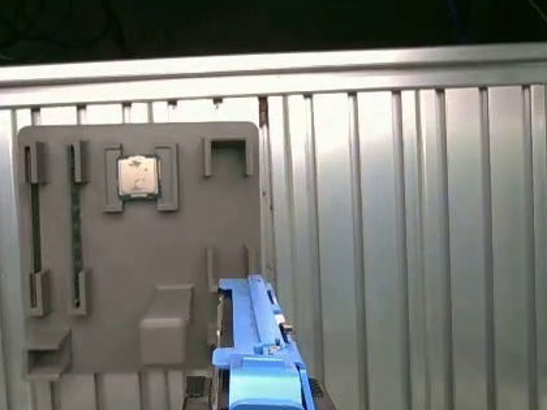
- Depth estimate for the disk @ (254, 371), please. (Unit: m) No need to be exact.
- 0.13 meters
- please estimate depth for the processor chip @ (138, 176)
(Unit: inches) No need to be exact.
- 17 inches
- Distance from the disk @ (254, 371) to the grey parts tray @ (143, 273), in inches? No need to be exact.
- 13 inches
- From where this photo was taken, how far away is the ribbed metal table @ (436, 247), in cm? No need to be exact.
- 48 centimeters
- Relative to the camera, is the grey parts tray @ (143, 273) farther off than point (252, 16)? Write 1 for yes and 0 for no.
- 0
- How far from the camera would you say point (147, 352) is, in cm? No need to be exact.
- 31 centimeters
